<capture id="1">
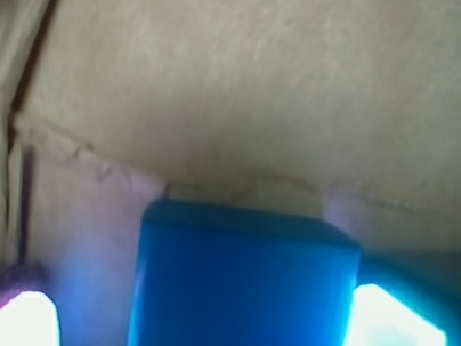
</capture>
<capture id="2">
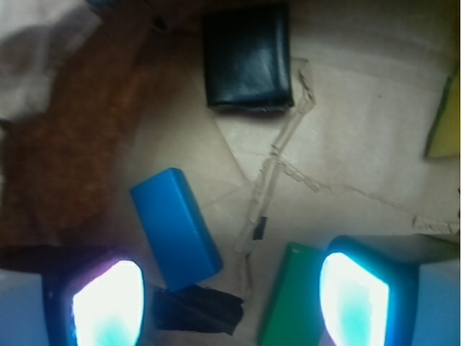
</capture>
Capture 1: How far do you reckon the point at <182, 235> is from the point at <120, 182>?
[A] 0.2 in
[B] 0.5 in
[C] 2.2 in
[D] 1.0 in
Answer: D
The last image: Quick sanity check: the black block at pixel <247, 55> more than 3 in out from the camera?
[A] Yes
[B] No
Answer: A
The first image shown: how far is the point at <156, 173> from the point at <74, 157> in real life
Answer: 0.7 in
